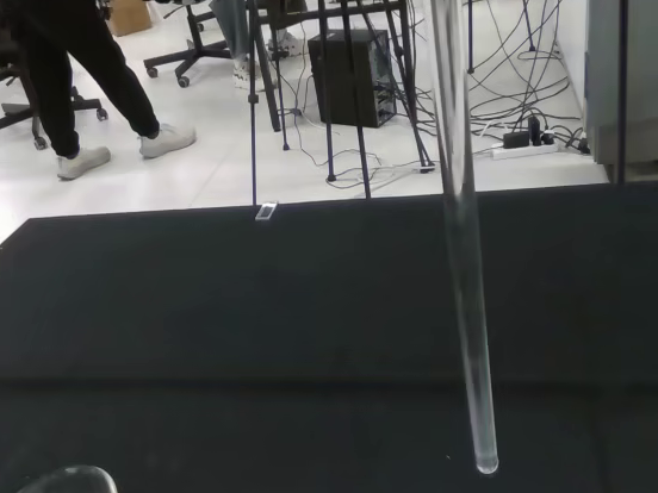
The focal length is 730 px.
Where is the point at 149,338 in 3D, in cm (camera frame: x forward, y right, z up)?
(70.7, -17.5, -9.0)

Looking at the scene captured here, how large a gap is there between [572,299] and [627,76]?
5.269 ft

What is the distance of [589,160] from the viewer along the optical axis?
2.512 metres

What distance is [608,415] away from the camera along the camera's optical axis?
0.534 metres

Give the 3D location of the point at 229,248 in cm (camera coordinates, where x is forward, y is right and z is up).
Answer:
(84.3, -11.6, -0.2)

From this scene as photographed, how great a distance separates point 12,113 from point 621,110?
3052 mm

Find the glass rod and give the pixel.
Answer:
[465, 263]

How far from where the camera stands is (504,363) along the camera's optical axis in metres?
0.597

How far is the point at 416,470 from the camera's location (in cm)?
51.5

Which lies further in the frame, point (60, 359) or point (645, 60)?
point (645, 60)

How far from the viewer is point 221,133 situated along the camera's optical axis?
10.884 feet

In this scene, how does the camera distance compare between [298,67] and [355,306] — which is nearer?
[355,306]

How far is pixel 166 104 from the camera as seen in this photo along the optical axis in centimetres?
384.5

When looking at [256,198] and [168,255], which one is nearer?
[168,255]

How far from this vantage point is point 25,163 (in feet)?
11.224

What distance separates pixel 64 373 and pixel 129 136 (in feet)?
9.775

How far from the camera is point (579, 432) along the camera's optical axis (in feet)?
1.713

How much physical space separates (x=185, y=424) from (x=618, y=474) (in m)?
0.326
